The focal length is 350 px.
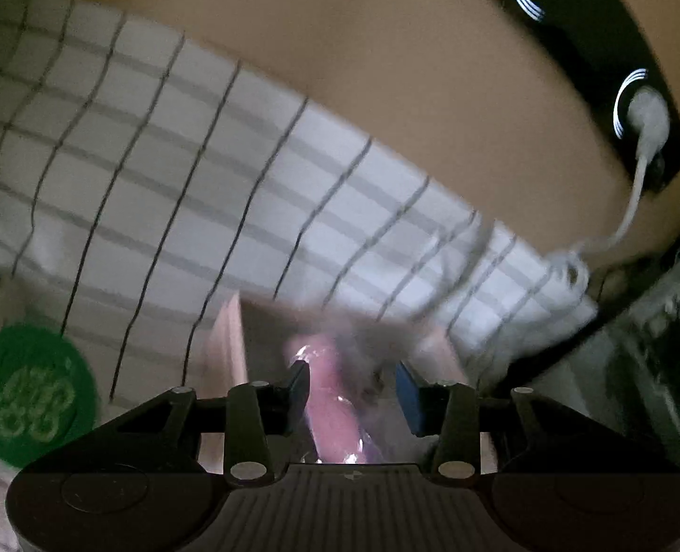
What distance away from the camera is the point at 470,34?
0.18 metres

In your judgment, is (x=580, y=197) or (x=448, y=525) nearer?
(x=448, y=525)

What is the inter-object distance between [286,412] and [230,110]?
18.9 centimetres

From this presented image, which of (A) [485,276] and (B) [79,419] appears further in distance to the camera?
(A) [485,276]

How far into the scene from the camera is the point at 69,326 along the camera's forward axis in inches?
7.18

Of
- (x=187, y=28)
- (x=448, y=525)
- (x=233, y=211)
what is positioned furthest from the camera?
(x=233, y=211)

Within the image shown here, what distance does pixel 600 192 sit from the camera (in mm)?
269

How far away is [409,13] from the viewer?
0.17m

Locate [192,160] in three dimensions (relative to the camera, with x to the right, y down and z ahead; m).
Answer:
(-0.101, -0.079, 0.218)

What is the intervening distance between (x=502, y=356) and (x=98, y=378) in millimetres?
408

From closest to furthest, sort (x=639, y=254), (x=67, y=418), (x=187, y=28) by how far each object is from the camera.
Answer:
(x=67, y=418), (x=187, y=28), (x=639, y=254)

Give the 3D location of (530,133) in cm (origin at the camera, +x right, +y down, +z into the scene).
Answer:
(14.8, -11.3, 23.2)

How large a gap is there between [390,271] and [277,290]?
0.306ft

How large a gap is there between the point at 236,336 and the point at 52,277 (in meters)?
0.13

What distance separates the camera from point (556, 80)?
200mm

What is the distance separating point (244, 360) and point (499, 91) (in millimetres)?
243

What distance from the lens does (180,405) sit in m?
0.08

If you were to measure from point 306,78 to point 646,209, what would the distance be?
0.38 meters

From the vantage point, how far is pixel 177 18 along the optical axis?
0.16 meters

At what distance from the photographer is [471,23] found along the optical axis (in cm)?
17.5

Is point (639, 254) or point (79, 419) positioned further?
point (639, 254)

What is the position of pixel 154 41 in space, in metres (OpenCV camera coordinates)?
(-0.120, -0.151, 0.166)

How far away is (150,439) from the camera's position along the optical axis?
6.4 cm
